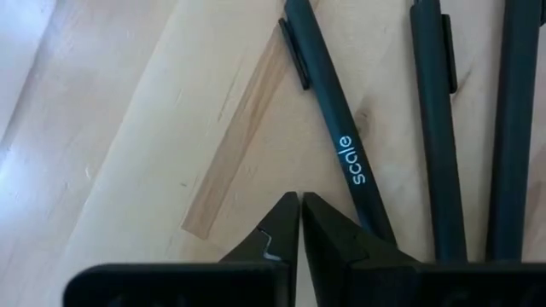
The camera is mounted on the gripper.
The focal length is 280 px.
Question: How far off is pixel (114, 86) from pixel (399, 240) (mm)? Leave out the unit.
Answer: 122

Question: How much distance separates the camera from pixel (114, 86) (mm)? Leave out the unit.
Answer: 108

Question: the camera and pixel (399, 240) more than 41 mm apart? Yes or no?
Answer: yes

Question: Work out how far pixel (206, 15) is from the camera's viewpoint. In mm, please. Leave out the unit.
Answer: 104

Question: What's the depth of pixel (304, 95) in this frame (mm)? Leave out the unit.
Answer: 100

